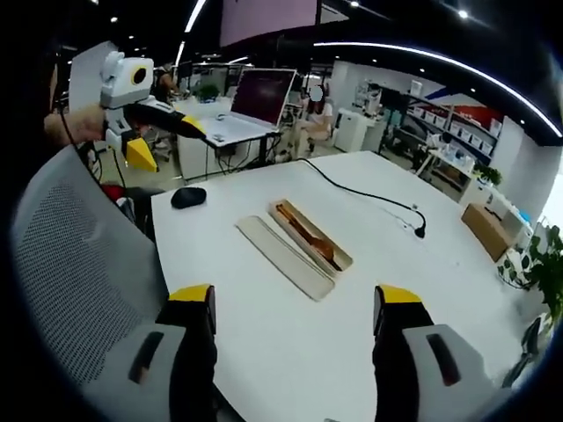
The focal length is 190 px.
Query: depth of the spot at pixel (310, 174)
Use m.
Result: 0.661 meters, roughly.
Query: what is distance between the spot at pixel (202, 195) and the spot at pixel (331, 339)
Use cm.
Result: 43.4 centimeters
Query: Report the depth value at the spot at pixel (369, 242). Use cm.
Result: 41.1 centimeters, roughly.
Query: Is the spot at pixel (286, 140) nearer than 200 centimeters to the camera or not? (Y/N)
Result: N
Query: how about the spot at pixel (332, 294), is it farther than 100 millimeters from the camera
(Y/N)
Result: Y
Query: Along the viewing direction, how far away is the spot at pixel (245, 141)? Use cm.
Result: Somewhere near 56.6 centimeters.
